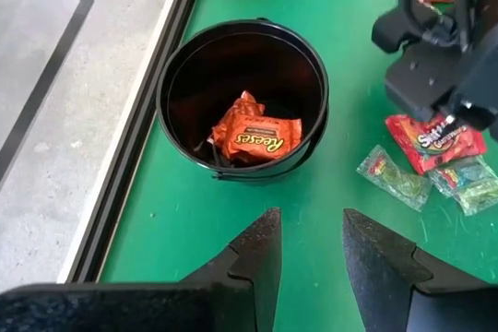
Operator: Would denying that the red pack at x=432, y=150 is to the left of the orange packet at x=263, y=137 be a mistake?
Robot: no
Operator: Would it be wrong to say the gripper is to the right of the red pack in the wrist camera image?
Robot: yes
